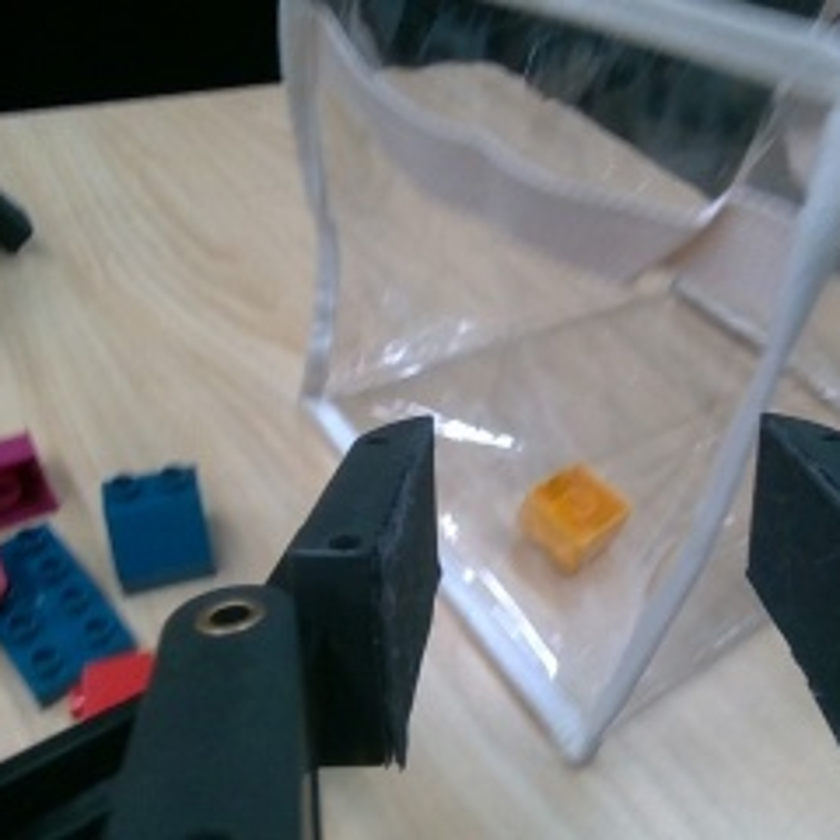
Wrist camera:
A grasp on the orange block at column 575, row 512 requires a jaw opening of about 34 millimeters.
The camera depth at the orange block at column 575, row 512 is 298 millimeters.
